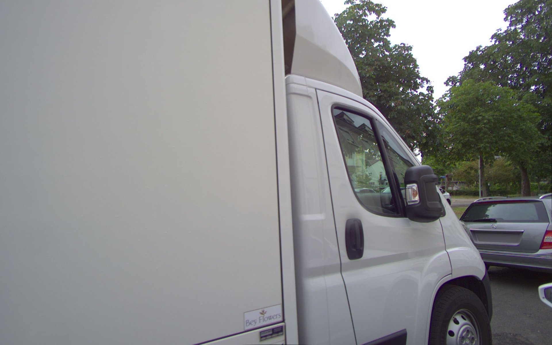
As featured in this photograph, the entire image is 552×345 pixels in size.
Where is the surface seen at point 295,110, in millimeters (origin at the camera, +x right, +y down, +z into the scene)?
(88, -306, 1409)

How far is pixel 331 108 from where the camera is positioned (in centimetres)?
166

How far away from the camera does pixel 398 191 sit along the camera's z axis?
179 centimetres

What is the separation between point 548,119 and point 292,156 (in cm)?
2590

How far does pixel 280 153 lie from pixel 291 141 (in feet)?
0.29

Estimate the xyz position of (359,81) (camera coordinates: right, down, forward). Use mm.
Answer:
(569, -627, 1981)

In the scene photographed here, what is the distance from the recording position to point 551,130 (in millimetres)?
18201

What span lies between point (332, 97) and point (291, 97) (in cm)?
46

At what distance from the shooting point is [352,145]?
160cm

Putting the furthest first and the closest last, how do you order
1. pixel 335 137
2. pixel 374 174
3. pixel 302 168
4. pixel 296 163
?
pixel 374 174
pixel 335 137
pixel 302 168
pixel 296 163

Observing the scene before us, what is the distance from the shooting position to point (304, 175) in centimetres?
136

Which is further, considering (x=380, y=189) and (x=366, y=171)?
(x=380, y=189)

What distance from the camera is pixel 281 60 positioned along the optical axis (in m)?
1.53

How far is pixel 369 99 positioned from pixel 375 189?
619 mm

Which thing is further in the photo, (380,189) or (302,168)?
(380,189)

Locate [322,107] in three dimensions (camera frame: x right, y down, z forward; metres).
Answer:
(0.24, -0.36, 1.57)

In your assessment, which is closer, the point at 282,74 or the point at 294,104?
the point at 294,104

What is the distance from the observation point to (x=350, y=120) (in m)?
1.76

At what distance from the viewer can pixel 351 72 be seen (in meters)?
2.02

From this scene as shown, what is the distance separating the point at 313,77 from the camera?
173 centimetres

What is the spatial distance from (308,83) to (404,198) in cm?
97

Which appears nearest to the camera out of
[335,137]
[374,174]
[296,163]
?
[296,163]

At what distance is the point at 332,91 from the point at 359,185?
0.61m
